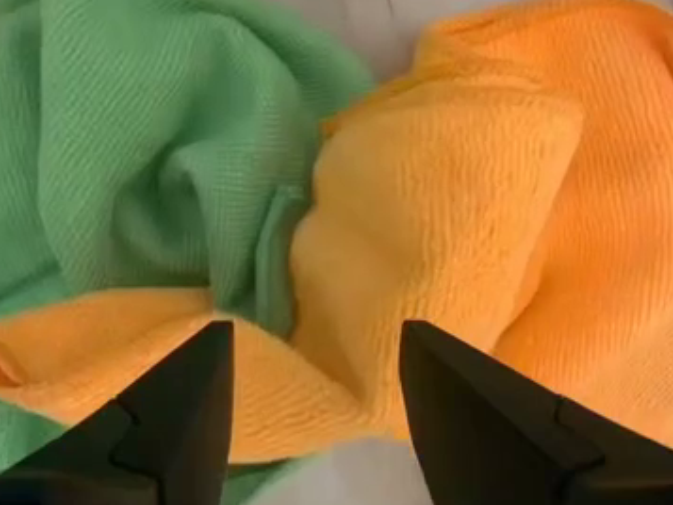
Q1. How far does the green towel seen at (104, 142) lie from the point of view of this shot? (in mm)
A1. 169 mm

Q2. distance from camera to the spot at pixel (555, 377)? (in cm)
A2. 22.5 cm

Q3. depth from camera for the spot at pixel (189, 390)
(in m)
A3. 0.075 m

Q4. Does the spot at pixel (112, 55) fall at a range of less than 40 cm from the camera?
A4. yes

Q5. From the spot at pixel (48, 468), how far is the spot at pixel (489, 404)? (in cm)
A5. 5.0 cm

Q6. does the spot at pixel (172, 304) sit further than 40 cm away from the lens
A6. no

